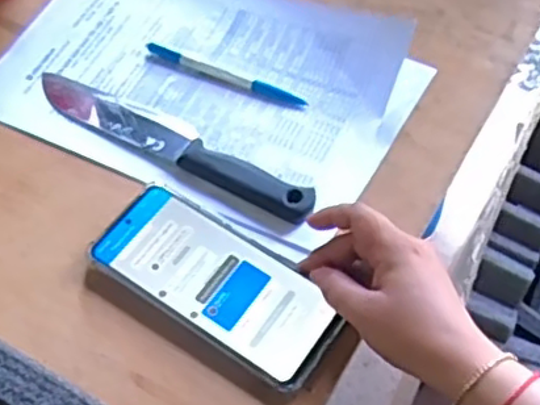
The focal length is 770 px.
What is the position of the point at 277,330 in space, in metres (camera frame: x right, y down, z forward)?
(0.005, 0.082, 0.485)

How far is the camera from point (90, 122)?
22.76 inches

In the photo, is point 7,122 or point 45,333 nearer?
point 45,333

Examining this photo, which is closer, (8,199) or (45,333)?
(45,333)

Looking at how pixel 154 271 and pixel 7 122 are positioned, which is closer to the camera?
pixel 154 271

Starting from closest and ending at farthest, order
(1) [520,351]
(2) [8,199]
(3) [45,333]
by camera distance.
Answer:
(3) [45,333]
(2) [8,199]
(1) [520,351]

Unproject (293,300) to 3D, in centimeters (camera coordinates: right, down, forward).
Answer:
(1.5, 6.4, 49.7)

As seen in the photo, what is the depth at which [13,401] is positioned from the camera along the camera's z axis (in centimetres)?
35.3

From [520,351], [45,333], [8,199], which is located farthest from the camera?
[520,351]

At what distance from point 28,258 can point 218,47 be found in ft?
0.78

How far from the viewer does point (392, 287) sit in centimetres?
44.8

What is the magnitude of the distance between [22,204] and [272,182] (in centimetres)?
17.8

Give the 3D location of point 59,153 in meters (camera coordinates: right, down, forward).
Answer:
(-0.155, -0.036, 0.560)

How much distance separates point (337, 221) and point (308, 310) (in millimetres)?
60

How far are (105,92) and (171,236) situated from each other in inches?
5.86

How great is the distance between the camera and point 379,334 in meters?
0.45

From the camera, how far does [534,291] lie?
3.270ft

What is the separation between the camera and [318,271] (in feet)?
1.63

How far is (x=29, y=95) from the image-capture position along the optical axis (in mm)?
590

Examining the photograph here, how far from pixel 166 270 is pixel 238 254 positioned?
0.05 metres

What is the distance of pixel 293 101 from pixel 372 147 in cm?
7.2

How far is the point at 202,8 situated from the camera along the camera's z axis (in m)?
0.65

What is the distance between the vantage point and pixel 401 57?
23.79 inches
